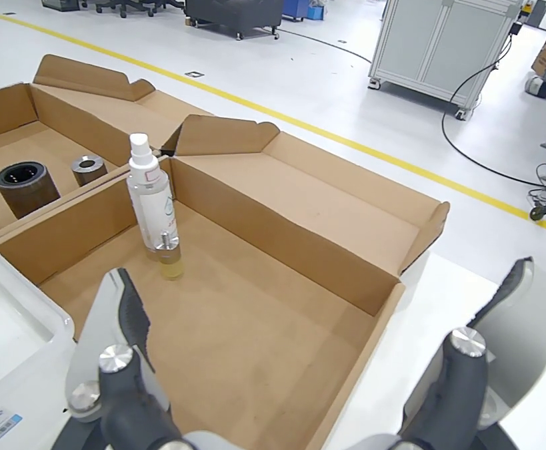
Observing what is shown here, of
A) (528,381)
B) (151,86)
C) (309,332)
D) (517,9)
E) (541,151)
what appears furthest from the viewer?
(541,151)

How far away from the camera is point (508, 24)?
83.51 inches

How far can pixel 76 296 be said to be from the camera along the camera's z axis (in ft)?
1.13

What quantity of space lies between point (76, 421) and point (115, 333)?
0.02 metres

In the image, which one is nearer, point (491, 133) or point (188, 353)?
point (188, 353)

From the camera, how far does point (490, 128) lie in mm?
2486

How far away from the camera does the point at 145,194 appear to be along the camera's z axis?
0.34 metres

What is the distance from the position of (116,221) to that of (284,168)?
26.0 centimetres

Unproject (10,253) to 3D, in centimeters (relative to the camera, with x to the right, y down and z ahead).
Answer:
(-25.0, 2.8, 31.7)

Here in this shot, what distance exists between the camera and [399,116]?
2.43 m

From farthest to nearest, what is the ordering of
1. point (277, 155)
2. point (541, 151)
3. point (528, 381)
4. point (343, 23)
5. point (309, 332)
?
point (343, 23) > point (541, 151) > point (277, 155) > point (309, 332) > point (528, 381)

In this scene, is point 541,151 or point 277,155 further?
point 541,151

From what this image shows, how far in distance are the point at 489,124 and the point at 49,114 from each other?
3.08m

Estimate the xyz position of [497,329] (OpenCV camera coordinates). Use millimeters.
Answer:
(59, 28, 76)

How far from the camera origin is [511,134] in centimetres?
247.7

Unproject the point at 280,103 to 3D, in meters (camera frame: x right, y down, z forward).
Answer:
(0.044, -0.858, 2.312)

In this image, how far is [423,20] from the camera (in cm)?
243.8

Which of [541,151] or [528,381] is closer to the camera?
[528,381]

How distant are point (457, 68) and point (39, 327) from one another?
3.03 m

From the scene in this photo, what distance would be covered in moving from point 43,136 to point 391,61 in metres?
2.85

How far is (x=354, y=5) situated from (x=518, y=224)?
6.40m

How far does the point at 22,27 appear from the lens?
10.086 feet

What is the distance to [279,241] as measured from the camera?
388mm
